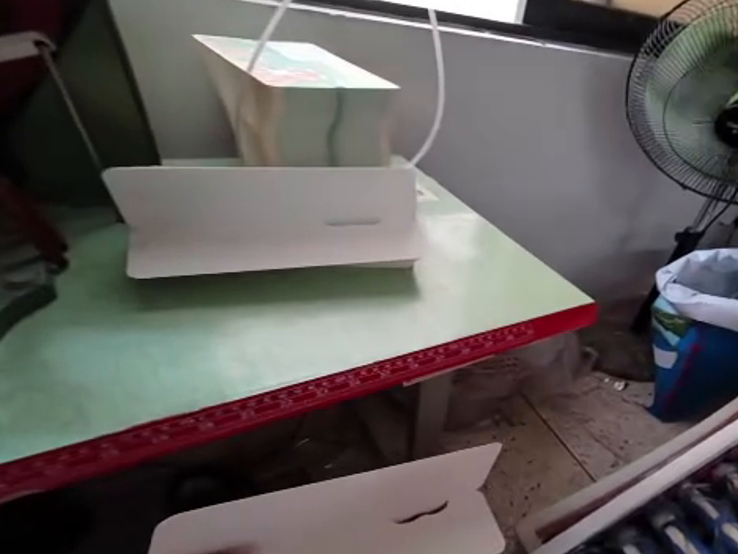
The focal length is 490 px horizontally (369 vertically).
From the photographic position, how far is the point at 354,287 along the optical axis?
21.19 inches

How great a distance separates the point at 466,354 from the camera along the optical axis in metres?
0.470

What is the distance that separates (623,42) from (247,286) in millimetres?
947

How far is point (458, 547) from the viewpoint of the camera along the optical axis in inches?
15.92

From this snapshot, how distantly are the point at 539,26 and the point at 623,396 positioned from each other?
46.20 inches

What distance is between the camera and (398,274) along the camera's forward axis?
1.830 feet

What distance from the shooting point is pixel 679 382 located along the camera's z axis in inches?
40.29

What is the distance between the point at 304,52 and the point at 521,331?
0.530 meters

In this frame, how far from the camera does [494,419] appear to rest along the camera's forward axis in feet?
3.983

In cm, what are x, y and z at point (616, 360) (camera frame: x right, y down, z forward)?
(71.8, 34.4, 135.5)

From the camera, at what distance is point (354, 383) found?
44.4 centimetres

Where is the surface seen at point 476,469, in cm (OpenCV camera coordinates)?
(8.8, 22.5, 42.4)

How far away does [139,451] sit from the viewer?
0.410 m

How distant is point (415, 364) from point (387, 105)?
389 mm

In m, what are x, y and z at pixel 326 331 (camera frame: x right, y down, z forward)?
(-0.032, 0.064, 0.476)

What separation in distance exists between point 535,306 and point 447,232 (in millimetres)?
189

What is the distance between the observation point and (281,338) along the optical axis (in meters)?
0.469
